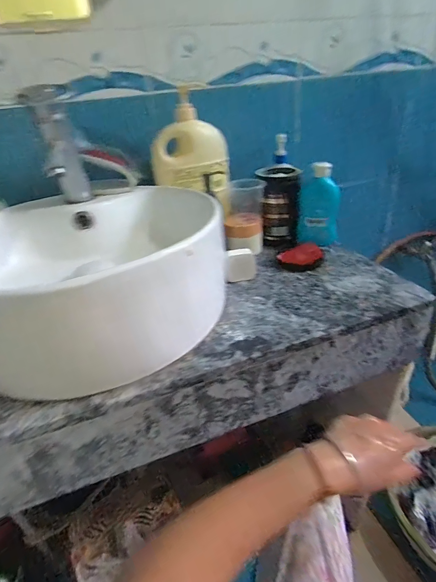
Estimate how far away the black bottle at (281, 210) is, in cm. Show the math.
Edge pixels: (277, 164), (285, 247)
Physical size ~ 17.3 cm
Size in the image = sqrt((285 - 277)**2 + (247 - 164)**2) = 83 px
Focal length ~ 330 px
Depth = focal length * physical size / size in the image = 330 * 17.3 / 83 = 68.8 cm
